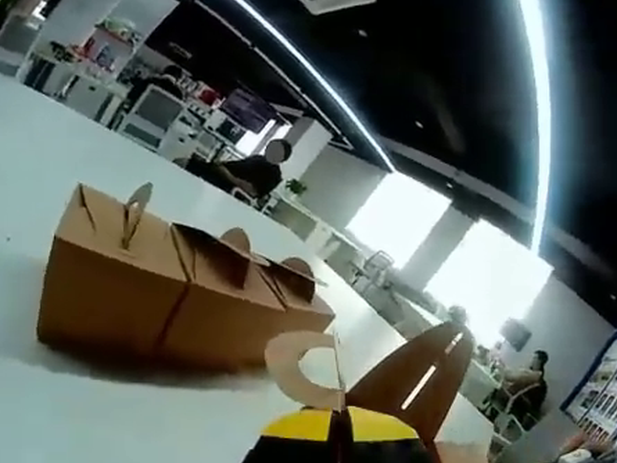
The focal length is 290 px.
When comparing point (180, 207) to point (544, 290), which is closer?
point (180, 207)

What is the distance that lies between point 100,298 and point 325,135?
629.0 cm

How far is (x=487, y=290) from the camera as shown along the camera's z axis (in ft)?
12.263

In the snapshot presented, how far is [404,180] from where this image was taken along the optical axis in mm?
5306

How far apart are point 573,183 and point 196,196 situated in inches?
125.25

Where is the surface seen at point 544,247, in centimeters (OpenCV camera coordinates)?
(353.9, 10.8, 338.2)

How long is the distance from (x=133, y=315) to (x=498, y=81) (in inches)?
107.70

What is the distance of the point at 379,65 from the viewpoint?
2904 millimetres

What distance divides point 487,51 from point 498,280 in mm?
3323

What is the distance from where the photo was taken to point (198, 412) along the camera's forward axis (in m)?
0.178

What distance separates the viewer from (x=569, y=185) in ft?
6.778

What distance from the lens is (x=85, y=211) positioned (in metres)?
0.156

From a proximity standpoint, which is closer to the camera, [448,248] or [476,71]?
[476,71]

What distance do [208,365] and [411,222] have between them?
5.114 metres

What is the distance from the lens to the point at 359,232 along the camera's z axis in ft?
17.712

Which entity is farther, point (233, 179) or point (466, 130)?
point (466, 130)

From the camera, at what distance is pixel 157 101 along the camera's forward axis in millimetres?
2062

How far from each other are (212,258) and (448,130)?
376.1 cm

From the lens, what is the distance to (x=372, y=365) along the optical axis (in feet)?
1.600

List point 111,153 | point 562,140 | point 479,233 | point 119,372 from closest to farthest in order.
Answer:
point 119,372 < point 111,153 < point 562,140 < point 479,233

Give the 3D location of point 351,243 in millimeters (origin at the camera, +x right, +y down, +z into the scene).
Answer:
(736, 200, 4995)

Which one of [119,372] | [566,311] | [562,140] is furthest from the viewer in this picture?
[566,311]

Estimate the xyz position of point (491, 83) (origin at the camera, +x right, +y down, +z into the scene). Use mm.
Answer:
(1522, -1353, 1944)
